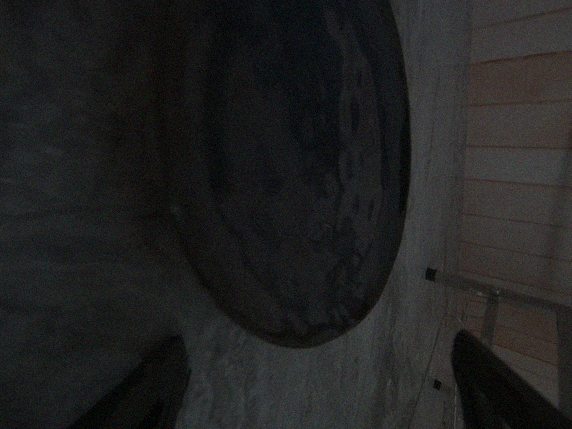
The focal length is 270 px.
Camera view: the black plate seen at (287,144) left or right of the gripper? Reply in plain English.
Aligning the TCP with the black plate seen at (287,144) requires a shift to the left.
